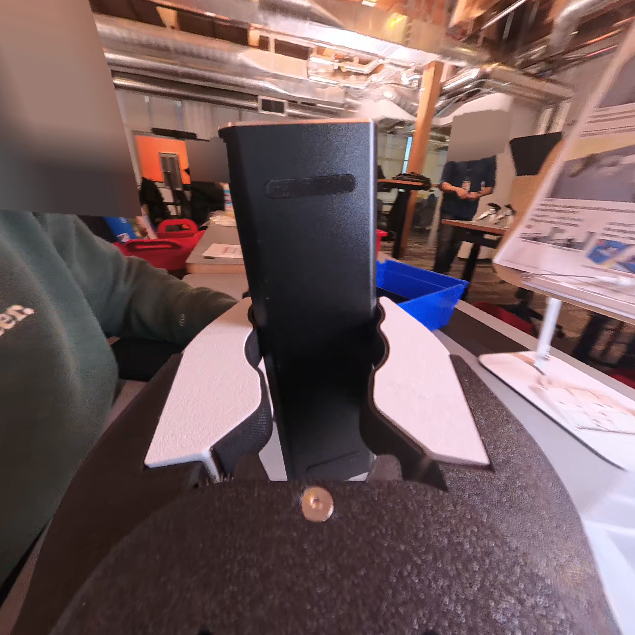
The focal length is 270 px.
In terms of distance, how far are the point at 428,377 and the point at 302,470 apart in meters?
0.080

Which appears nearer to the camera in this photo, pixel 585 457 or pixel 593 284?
pixel 585 457

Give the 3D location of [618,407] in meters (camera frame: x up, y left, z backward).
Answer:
(-0.124, -0.412, -0.364)

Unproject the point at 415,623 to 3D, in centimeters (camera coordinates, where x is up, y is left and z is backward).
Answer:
(-4.3, -1.4, -3.7)

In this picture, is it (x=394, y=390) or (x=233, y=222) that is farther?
(x=233, y=222)

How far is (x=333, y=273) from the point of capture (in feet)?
0.314

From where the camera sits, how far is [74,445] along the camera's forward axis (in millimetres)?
238

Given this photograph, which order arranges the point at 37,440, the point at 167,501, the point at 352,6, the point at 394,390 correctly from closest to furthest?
1. the point at 167,501
2. the point at 394,390
3. the point at 37,440
4. the point at 352,6

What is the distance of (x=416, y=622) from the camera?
0.037m

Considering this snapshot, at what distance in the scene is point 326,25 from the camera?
9.457 ft

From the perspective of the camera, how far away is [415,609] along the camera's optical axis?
1.51 inches

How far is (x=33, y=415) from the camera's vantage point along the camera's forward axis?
0.209m

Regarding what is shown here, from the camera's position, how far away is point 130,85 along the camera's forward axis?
4862 millimetres

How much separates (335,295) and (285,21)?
165.38 inches

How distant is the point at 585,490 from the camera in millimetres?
265

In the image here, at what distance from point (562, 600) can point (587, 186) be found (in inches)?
19.71

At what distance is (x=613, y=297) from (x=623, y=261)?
0.045 meters

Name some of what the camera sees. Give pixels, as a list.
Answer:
- blue bin (422, 295)
